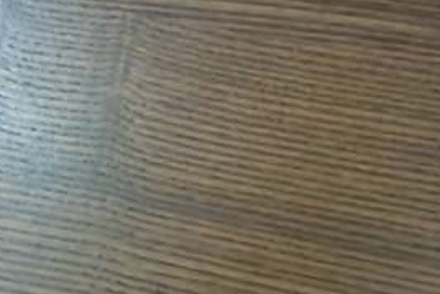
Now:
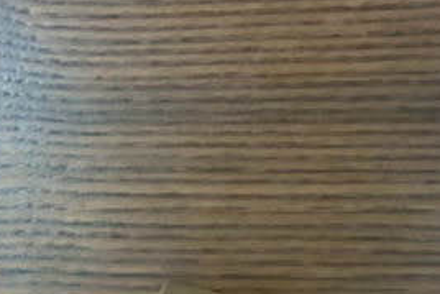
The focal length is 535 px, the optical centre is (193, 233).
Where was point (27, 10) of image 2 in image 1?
[132, 120]
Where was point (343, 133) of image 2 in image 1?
[339, 255]
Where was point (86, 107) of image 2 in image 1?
[158, 196]
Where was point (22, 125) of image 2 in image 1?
[108, 198]
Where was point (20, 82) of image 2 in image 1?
[115, 168]
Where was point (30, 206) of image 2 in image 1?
[100, 257]
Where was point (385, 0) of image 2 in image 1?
[386, 170]
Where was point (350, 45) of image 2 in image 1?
[356, 195]
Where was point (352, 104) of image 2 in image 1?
[349, 236]
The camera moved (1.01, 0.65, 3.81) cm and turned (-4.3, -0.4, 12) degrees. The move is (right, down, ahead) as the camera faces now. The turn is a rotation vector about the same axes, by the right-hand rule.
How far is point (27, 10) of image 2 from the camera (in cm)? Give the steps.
In image 1: (132, 120)
Lens distortion: small
Corrected for the turn = (132, 120) rotated by (4.3, 0.4, -12) degrees = (108, 93)
Disparity in y = 93 - 10 = 83 px
Pixels from centre = 93 - 233 = -140 px
Depth = (focal length · move down - pixels from centre · move ahead) / disparity = (535 · 0.65 - (-140) · 3.81) / 83 = (347.75 - (-533.4)) / 83 = 881.15 / 83 = 10.6 cm
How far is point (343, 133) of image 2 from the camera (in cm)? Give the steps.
In image 1: (339, 255)
Lens distortion: small
Corrected for the turn = (339, 255) rotated by (4.3, 0.4, -12) degrees = (340, 184)
Disparity in y = 184 - 133 = 51 px
Pixels from centre = 184 - 233 = -49 px
Depth = (focal length · move down - pixels from centre · move ahead) / disparity = (535 · 0.65 - (-49) · 3.81) / 51 = (347.75 - (-186.69)) / 51 = 534.44 / 51 = 10.5 cm
